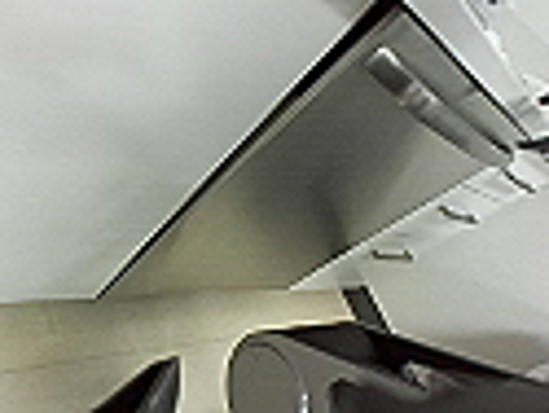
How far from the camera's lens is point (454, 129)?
1.895ft

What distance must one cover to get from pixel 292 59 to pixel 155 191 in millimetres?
264

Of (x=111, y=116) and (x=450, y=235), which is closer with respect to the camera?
(x=111, y=116)

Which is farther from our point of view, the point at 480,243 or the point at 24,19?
the point at 480,243

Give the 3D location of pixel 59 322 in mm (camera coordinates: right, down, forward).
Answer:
(-460, 249, 813)

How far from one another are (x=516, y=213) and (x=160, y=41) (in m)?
1.266

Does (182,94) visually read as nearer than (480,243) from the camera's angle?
Yes

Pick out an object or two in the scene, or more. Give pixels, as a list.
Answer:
- dishwasher (353, 164)

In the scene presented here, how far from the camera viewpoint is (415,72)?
19.68 inches

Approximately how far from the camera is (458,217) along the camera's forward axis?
1190mm

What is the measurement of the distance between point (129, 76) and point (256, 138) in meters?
0.187

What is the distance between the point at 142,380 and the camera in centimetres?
10.0

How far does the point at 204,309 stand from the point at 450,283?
838mm

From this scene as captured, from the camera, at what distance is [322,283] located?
1.340m

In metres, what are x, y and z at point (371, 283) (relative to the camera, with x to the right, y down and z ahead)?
(0.365, 0.294, 1.568)

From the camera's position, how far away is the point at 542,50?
1306 millimetres

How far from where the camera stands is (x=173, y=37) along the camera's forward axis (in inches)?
14.34

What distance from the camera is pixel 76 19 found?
32.1 centimetres
